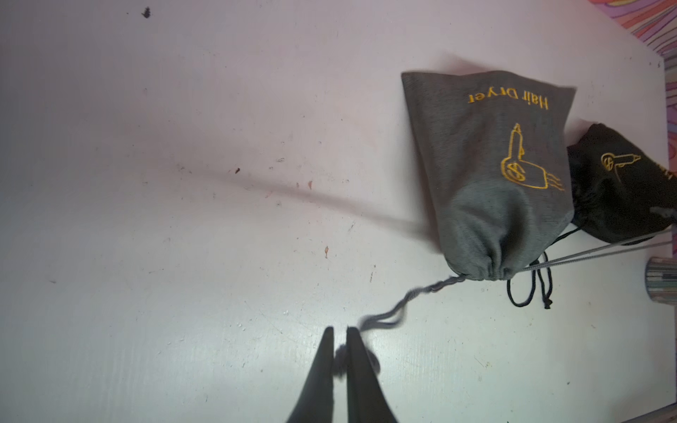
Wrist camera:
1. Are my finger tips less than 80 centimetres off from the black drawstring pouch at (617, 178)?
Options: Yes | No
Yes
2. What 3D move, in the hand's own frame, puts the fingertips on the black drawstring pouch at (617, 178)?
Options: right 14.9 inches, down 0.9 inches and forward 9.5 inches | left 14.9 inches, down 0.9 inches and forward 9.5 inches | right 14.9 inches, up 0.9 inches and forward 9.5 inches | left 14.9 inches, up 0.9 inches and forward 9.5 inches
right 14.9 inches, down 0.9 inches and forward 9.5 inches
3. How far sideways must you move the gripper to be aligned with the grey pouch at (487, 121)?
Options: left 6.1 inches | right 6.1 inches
right 6.1 inches
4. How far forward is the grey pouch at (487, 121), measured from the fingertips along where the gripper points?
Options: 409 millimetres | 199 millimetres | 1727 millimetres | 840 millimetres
199 millimetres
